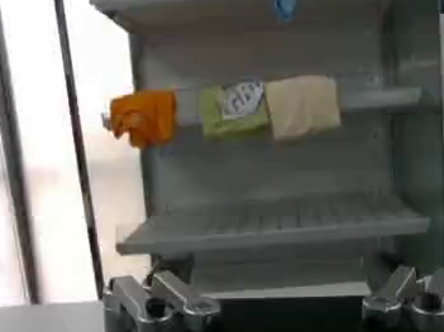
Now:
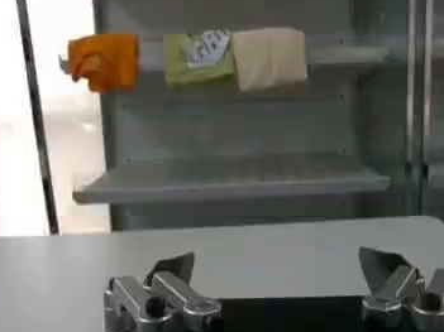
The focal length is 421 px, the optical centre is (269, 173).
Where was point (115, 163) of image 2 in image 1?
[155, 212]
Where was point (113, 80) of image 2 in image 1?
[152, 135]
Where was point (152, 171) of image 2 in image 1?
[191, 218]
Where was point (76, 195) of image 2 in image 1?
[119, 246]
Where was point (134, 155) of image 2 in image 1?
[173, 202]
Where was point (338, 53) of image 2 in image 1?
[370, 98]
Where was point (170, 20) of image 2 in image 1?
[204, 71]
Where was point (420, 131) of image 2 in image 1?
out of view
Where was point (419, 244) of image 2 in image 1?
out of view
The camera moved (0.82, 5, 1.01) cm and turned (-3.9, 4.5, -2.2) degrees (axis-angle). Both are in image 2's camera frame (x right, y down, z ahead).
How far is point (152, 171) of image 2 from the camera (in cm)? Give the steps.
Same point in image 1: (191, 218)
Lens distortion: small
Without the rotation = (191, 218) rotated by (3.9, -4.5, 2.2) degrees = (156, 186)
Parallax in y = 186 - 171 = 15 px
Pixels from centre = 186 - 173 = 13 px
Depth = (focal length · move down - pixels from centre · move ahead) / parallax = (421 · 5 - 13 · 1.01) / 15 = (2105 - 13.13) / 15 = 2091.87 / 15 = 139.5 cm
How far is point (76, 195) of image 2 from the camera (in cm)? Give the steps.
Same point in image 1: (119, 246)
Lens distortion: small
Without the rotation = (119, 246) rotated by (3.9, -4.5, 2.2) degrees = (80, 212)
Parallax in y = 212 - 195 = 17 px
Pixels from centre = 212 - 173 = 39 px
Depth = (focal length · move down - pixels from centre · move ahead) / parallax = (421 · 5 - 39 · 1.01) / 17 = (2105 - 39.39) / 17 = 2065.61 / 17 = 121.5 cm
